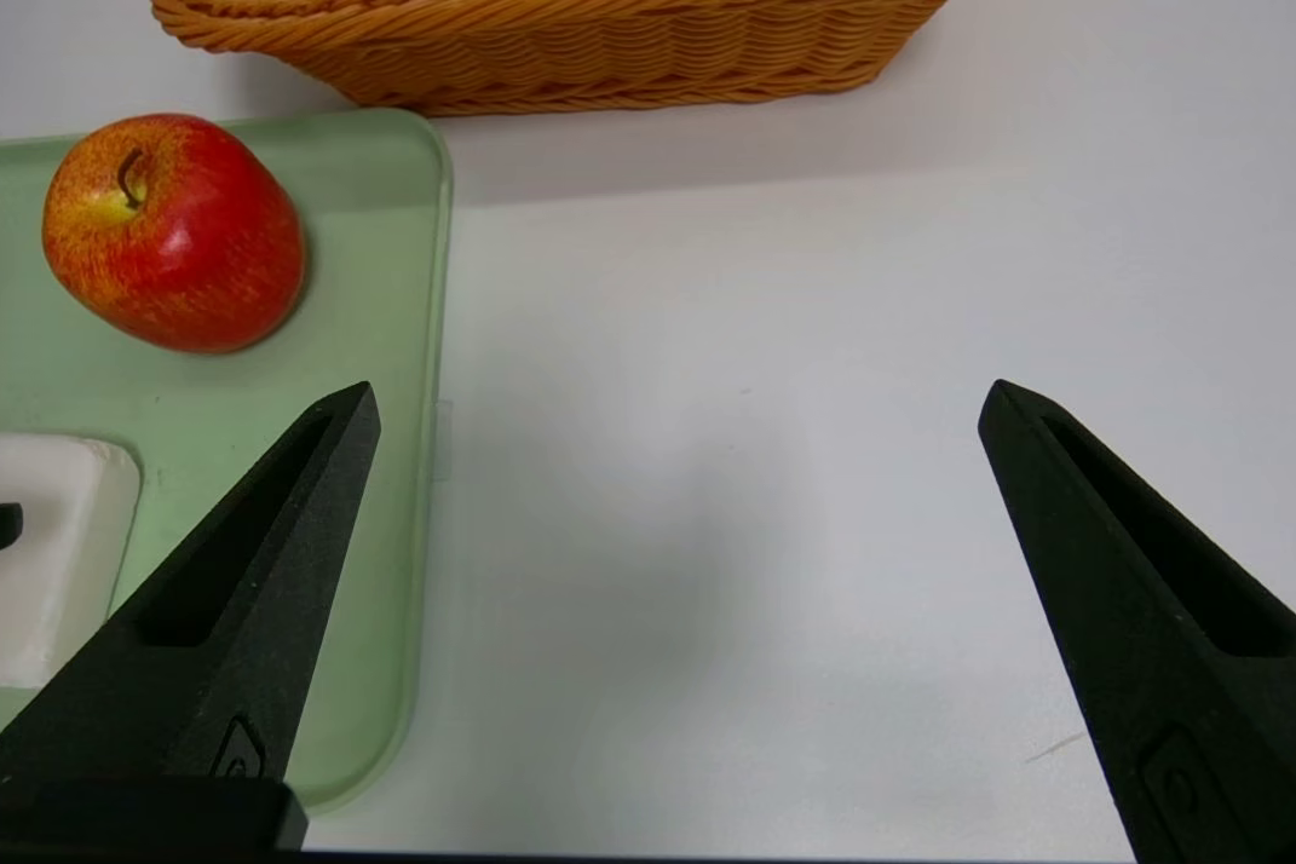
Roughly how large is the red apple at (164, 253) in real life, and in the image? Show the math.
Actual size ~ 7.4 cm
Endpoints: (113, 325), (242, 144)
Size in the image = sqrt((242 - 113)**2 + (325 - 144)**2) = 222 px
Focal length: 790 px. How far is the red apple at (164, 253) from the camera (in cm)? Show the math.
Depth = focal length * actual size / size in the image = 790 * 7.4 / 222 = 26.3 cm
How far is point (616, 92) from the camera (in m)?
0.311
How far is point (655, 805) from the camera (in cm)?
23.8
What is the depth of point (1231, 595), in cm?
7.9
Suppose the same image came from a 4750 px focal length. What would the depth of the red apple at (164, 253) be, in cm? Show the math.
Depth = focal length * actual size / size in the image = 4750 * 7.4 / 222 = 158.3 cm
